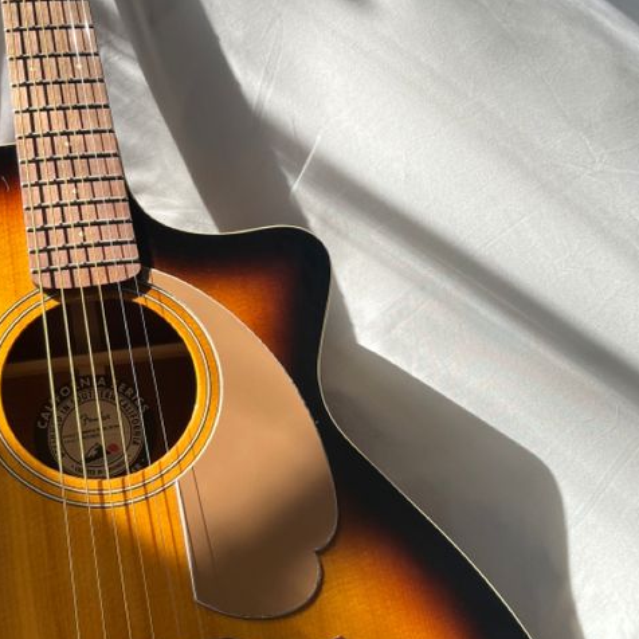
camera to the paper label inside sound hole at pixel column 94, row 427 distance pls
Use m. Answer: Approximately 0.896 metres.
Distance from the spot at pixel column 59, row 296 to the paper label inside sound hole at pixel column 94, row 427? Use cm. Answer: Roughly 8.0 centimetres in a straight line.
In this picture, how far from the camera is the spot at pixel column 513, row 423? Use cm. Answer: It's 102.3 centimetres away.
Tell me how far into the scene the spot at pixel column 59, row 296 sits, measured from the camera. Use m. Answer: I'd say 0.903 metres.
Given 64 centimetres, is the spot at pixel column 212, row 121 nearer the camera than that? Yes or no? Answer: No.
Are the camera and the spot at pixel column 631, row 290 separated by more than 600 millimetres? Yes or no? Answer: Yes.
